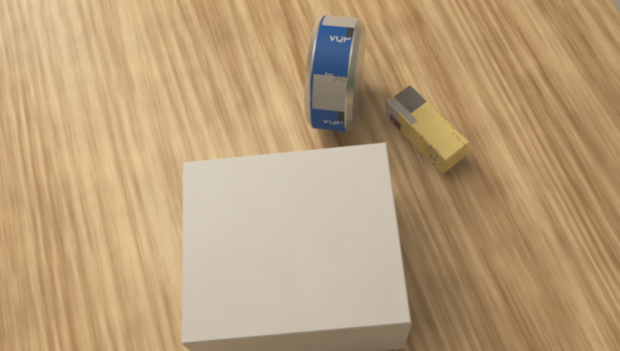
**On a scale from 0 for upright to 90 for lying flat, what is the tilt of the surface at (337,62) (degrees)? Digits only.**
69

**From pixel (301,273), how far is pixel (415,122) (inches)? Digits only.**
6

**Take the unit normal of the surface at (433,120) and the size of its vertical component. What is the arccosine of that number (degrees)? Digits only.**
0

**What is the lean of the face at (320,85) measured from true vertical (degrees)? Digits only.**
44

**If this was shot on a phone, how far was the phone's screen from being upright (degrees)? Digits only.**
65

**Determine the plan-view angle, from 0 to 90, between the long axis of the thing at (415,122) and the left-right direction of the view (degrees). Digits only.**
52

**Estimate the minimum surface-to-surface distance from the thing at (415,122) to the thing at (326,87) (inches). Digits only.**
1

